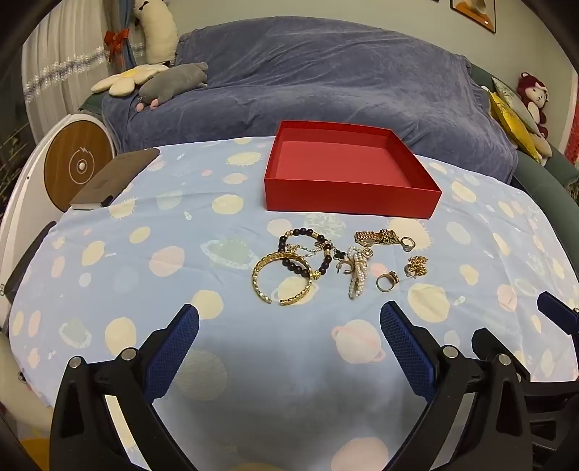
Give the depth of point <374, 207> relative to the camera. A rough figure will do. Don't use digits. Twenty-eight centimetres.
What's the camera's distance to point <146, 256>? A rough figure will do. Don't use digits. Twenty-four centimetres.
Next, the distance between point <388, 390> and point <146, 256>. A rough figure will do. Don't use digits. Thirty centimetres.
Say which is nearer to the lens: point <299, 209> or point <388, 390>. Point <388, 390>.
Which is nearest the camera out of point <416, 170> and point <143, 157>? Point <416, 170>.
